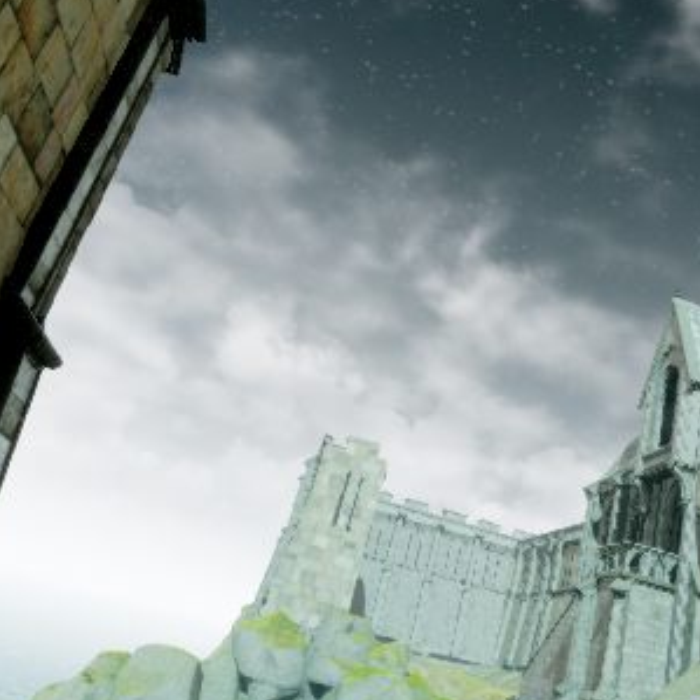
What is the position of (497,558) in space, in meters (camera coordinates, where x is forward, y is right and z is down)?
(66.79, 13.85, 19.10)

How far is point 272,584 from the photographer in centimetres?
5101

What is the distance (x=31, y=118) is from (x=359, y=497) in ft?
159

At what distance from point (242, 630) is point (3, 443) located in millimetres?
43972

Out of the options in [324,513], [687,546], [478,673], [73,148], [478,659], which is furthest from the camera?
[478,659]

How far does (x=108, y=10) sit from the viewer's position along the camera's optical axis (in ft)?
28.1

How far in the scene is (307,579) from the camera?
169ft

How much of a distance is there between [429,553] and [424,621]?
18.8ft

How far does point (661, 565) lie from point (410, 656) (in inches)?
805

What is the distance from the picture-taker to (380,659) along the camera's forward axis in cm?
4692

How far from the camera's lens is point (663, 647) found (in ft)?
100

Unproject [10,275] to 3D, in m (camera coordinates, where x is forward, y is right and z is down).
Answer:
(8.24, -3.33, -0.74)

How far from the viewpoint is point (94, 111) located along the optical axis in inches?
354

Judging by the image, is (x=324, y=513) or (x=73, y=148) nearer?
(x=73, y=148)

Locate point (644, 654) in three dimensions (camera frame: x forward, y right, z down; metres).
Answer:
(30.34, 12.76, 13.09)

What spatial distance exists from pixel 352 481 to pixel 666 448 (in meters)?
25.5

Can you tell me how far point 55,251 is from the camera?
8851 mm

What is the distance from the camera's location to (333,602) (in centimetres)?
5101

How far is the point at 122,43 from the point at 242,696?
4539 cm

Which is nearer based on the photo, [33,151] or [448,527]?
[33,151]

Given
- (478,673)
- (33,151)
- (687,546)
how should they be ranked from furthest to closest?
(478,673), (687,546), (33,151)

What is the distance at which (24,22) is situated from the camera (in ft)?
22.9

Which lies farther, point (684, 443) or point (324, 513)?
point (324, 513)
